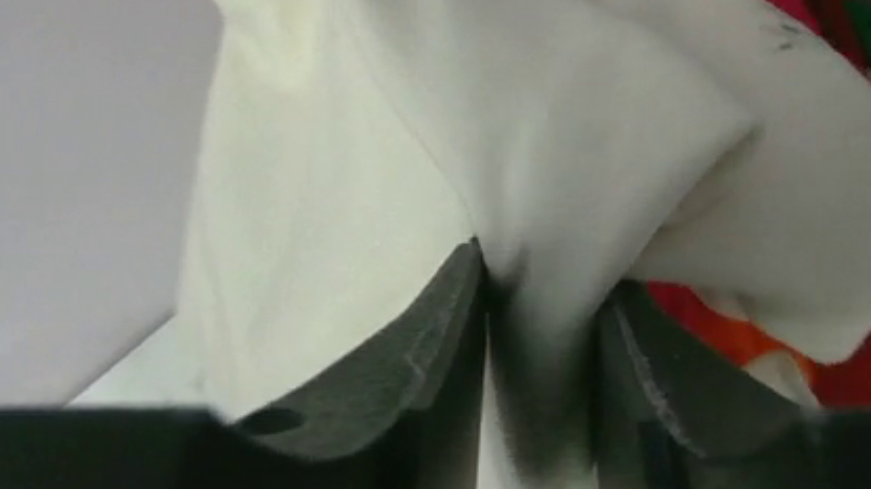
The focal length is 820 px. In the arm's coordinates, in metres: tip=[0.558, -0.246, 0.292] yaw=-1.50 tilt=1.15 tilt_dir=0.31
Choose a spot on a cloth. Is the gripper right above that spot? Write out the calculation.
Cloth: pixel (466, 53)
Where the gripper would land: (533, 269)
Offset right in the image ≈ -0.009 m
Offset up in the image ≈ 0.041 m
Image right, in the arm's axes = (cos(yaw), sin(yaw)) = (cos(-1.50), sin(-1.50)) = (0.071, -0.997)
Image up, in the arm's axes = (-sin(yaw), cos(yaw)) = (0.997, 0.071)
Move = offset right · image right + offset up · image up = -0.009 · (0.071, -0.997) + 0.041 · (0.997, 0.071) = (0.040, 0.012) m
Target = tip + move = (0.558, -0.246) + (0.040, 0.012) = (0.598, -0.234) m
Distance to move = √(0.040² + 0.012²) = 0.042 m
Lined up (within 0.02 m)? 0.042 ≥ 0.02, so no
